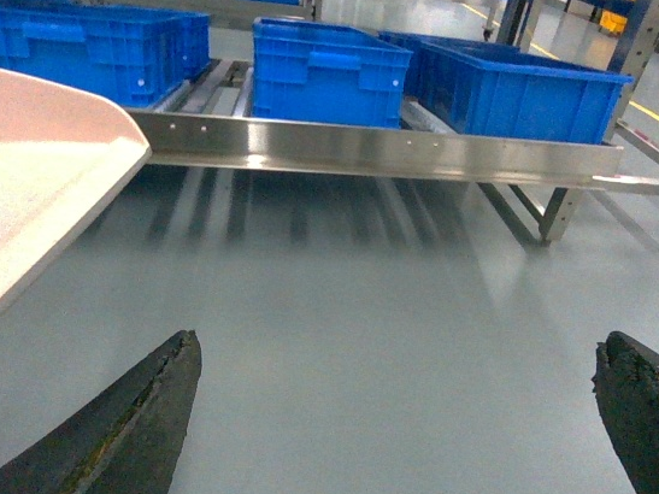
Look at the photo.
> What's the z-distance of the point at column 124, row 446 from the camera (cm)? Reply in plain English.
Looks like 8 centimeters.
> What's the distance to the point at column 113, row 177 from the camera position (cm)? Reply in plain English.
Somewhere near 28 centimeters.
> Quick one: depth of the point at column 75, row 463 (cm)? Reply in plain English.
Roughly 7 centimeters.
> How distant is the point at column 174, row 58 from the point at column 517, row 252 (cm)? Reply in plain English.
Approximately 105 centimeters.
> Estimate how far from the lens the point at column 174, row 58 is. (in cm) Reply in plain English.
Looks like 119 centimeters.
